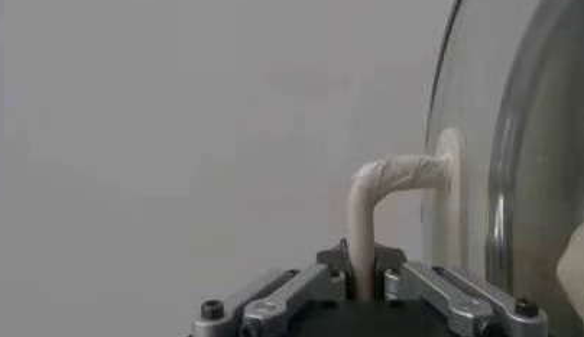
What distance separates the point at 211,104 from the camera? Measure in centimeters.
53cm.
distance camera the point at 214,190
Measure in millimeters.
About 526mm.
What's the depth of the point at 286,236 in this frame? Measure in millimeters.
Looks like 520mm.
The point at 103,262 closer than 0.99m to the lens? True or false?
true
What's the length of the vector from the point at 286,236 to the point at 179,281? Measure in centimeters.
I get 12cm.
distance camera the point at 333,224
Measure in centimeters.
Roughly 52cm.
